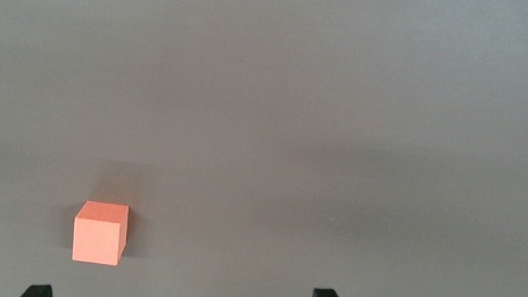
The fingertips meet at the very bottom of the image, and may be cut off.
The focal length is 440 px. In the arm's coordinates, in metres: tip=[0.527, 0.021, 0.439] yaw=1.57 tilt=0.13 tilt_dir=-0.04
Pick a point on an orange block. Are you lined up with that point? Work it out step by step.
Orange block: pixel (100, 224)
Going straight down, the gripper lands at: (205, 101)
Gap right in the image: about -0.138 m
Gap up in the image: about -0.151 m
Image right, in the arm's axes = (cos(yaw), sin(yaw)) = (cos(1.57), sin(1.57)) = (0.001, 1.000)
Image up, in the arm's axes = (-sin(yaw), cos(yaw)) = (-1.000, 0.001)
Move = gap right * image right + gap up * image up = -0.138 * (0.001, 1.000) + (-0.151) * (-1.000, 0.001) = (0.151, -0.138) m
Target = tip + move = (0.527, 0.021) + (0.151, -0.138) = (0.678, -0.117) m
Length of the move = sqrt(0.151^2 + (-0.138)^2) = 0.205 m
Lined up (within 0.02 m)? 0.205 >= 0.02, so no
